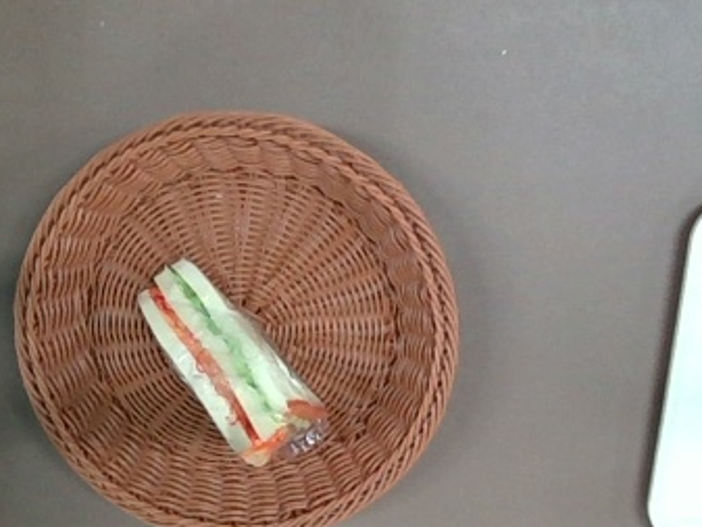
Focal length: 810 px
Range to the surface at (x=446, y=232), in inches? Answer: 22.7 inches
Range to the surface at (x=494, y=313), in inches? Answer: 23.1 inches
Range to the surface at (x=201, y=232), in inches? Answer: 21.9 inches
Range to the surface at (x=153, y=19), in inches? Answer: 21.7 inches
